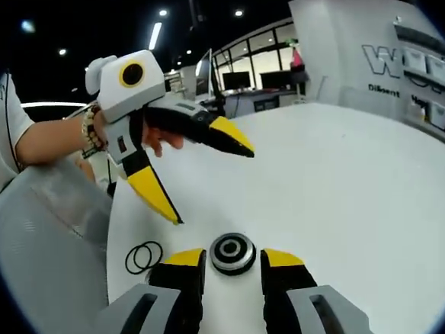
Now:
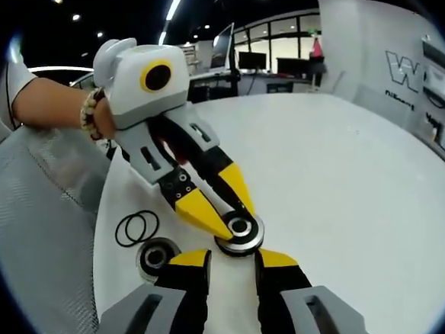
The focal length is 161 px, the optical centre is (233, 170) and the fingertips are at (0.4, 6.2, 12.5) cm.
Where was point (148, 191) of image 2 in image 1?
[151, 224]
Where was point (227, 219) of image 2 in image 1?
[219, 242]
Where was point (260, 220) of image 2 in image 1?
[250, 240]
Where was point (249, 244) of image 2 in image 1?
[240, 262]
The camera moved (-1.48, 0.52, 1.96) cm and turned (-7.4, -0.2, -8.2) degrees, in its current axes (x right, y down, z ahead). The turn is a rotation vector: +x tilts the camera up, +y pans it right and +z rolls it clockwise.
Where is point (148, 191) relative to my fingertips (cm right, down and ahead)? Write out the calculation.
In image 1: (151, 224)
Lens distortion: too large to triangulate
Estimated depth ≈ 19.2 cm
Right of the camera ≈ -11.4 cm
Down from the camera ≈ 2.8 cm
From the fingertips = (right, down, depth) − fingertips = (-11.4, 2.8, 19.2) − (0.4, 6.2, 12.5) = (-11.8, -3.4, 6.7) cm
Would closing now pinch that exact spot? no
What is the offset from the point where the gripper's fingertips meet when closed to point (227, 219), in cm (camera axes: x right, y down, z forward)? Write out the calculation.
In image 1: (219, 242)
Lens distortion: too large to triangulate
Estimated depth ≈ 13.3 cm
Right of the camera ≈ -0.5 cm
Down from the camera ≈ 4.2 cm
From the fingertips = (right, down, depth) − fingertips = (-0.5, 4.2, 13.3) − (0.4, 6.2, 12.5) = (-0.9, -2.0, 0.8) cm
Would closing now pinch that exact spot? no
